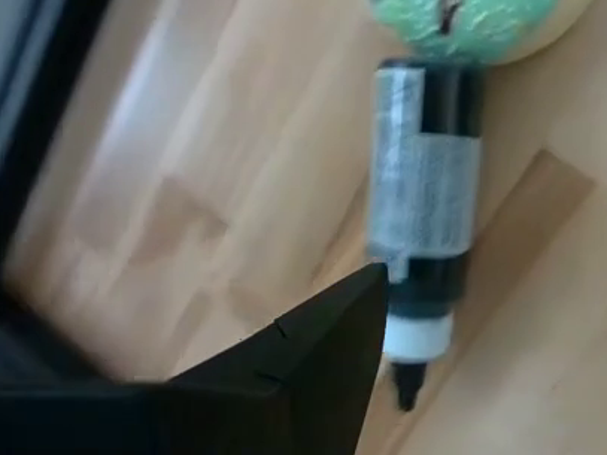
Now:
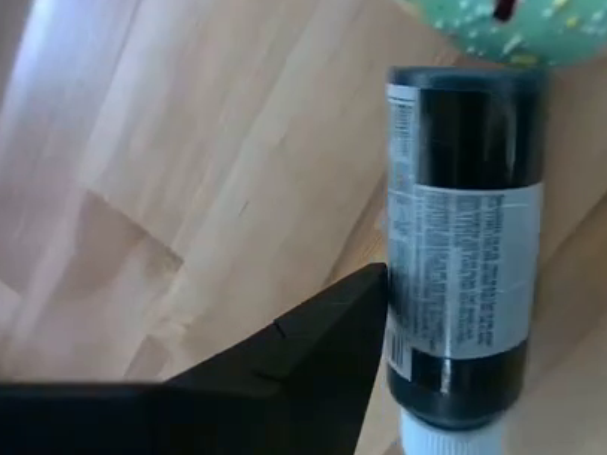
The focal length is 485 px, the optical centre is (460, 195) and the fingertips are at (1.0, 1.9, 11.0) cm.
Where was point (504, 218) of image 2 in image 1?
[457, 156]
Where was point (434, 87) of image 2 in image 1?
[409, 67]
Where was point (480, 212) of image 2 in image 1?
[442, 152]
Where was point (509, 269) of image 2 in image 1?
[462, 189]
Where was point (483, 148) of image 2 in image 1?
[440, 110]
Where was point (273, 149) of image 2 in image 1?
[299, 141]
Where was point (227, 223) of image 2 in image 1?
[264, 195]
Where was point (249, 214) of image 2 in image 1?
[281, 187]
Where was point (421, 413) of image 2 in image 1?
[399, 307]
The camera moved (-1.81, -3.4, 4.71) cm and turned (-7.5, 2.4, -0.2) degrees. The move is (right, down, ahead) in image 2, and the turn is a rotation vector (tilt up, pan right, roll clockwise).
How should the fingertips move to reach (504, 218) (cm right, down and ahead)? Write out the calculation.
Match in image 1: (457, 156)
Lens distortion: small
Corrected for the turn = (457, 156) rotated by (7.5, -2.4, 0.2) degrees = (437, 91)
Disparity in y = 91 - 218 = -127 px
Pixels from centre = 91 - 195 = -104 px
Depth = (focal length * move down - pixels from centre * move ahead) / disparity = (485 * (-3.4) - (-104) * 4.71) / (-127) = (-1649 - (-489.84)) / (-127) = -1159.16 / (-127) = 9.1 cm
Right of the camera = (x - centre x) * depth / focal length = (504 - 460) * 9.1 / 485 = 0.8 cm
Down from the camera = (y - centre y) * depth / focal length = (218 - 195) * 9.1 / 485 = 0.4 cm
Offset = (right, down, depth) - fingertips = (0.8, 0.4, 9.1) - (1.0, 1.9, 11.0) = (-0.2, -1.5, -1.9) cm
Between the fingers? no
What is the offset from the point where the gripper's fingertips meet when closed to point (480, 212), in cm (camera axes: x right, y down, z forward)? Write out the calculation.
Match in image 1: (442, 152)
Lens distortion: small
Corrected for the turn = (442, 152) rotated by (7.5, -2.4, 0.2) degrees = (421, 87)
Disparity in y = 87 - 212 = -125 px
Pixels from centre = 87 - 195 = -108 px
Depth = (focal length * move down - pixels from centre * move ahead) / disparity = (485 * (-3.4) - (-108) * 4.71) / (-125) = (-1649 - (-508.68)) / (-125) = -1140.32 / (-125) = 9.1 cm
Right of the camera = (x - centre x) * depth / focal length = (480 - 460) * 9.1 / 485 = 0.4 cm
Down from the camera = (y - centre y) * depth / focal length = (212 - 195) * 9.1 / 485 = 0.3 cm
Offset = (right, down, depth) - fingertips = (0.4, 0.3, 9.1) - (1.0, 1.9, 11.0) = (-0.6, -1.6, -1.9) cm
Between the fingers? no
